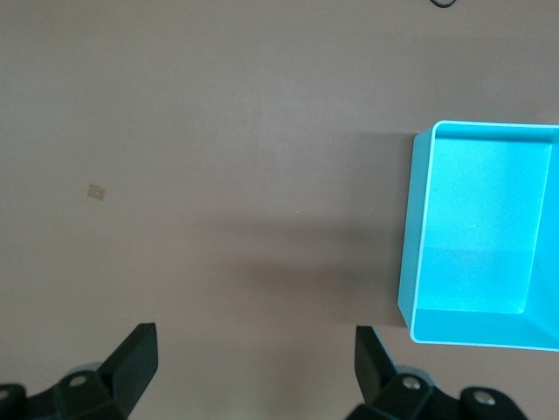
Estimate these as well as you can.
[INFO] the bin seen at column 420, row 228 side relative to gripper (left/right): Right
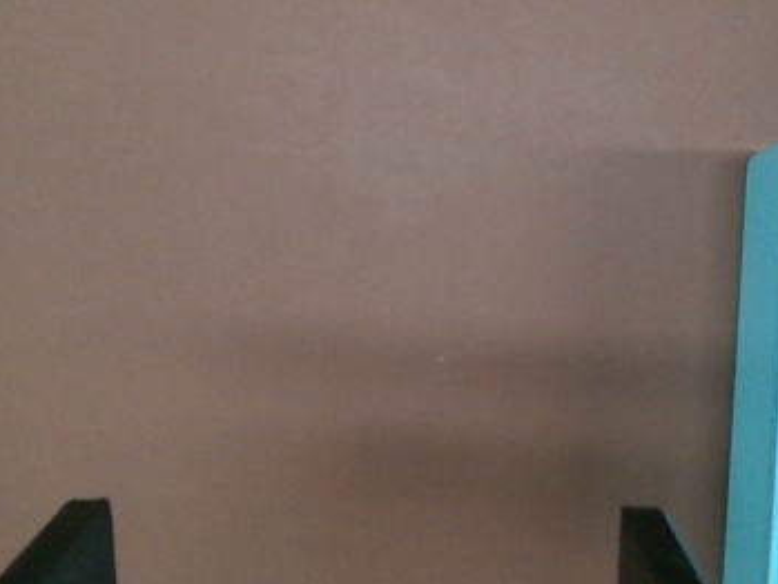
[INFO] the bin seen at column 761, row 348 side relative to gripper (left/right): Right
